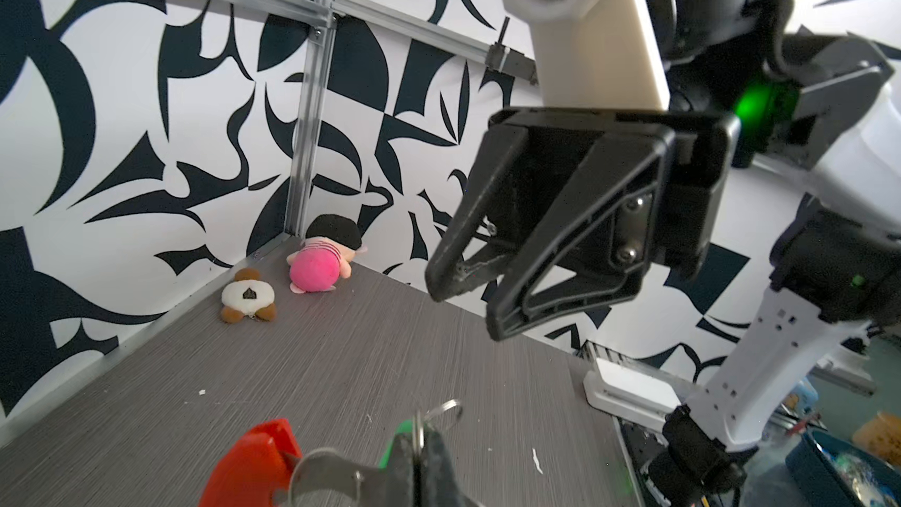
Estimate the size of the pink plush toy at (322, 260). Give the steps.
True size ≈ 17.1 cm
Edge pixels: (300, 293), (351, 220)
Apparent size = √((351 − 300)² + (293 − 220)²) = 89 px
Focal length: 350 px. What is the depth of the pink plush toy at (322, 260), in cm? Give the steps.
Depth = focal length × true size ÷ apparent size = 350 × 17.1 ÷ 89 = 67.2 cm
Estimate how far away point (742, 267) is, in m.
0.68
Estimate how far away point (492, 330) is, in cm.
11.8
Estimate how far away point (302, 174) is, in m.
0.79
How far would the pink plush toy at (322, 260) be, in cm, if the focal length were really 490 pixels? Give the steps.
Depth = focal length × true size ÷ apparent size = 490 × 17.1 ÷ 89 = 94.1 cm
